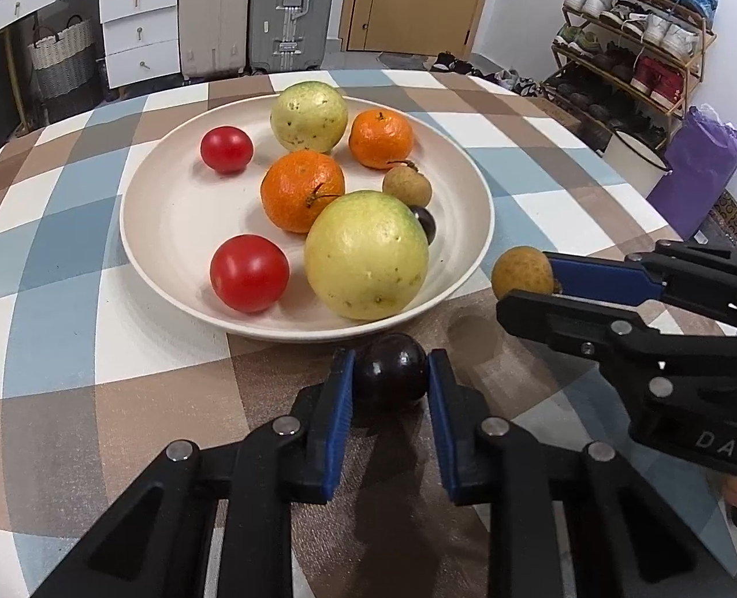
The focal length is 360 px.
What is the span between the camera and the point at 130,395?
0.116 metres

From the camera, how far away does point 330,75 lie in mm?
322

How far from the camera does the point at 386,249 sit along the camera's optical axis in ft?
0.382

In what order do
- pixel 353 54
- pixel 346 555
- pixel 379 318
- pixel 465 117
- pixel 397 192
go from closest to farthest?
pixel 346 555 < pixel 379 318 < pixel 397 192 < pixel 465 117 < pixel 353 54

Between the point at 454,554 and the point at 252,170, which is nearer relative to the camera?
the point at 454,554

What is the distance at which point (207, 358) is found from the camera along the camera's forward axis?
13.3 cm

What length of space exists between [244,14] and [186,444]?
1.564 meters

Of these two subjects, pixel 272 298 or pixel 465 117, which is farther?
pixel 465 117

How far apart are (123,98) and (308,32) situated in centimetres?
89.2

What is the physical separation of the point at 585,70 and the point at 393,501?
5.968 feet

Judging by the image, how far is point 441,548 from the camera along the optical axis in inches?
3.99

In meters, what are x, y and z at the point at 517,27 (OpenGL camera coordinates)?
(0.869, 1.601, -1.510)

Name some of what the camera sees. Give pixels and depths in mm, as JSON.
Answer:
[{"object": "dark plum", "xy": [390, 375], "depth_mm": 109}]

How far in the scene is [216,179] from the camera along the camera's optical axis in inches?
7.54

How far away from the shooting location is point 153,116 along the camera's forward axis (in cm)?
23.9

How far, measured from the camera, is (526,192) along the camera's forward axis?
0.237 metres

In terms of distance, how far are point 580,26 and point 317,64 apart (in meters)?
1.239

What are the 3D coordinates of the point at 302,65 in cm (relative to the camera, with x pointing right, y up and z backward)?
(-30.5, 99.9, -127.7)
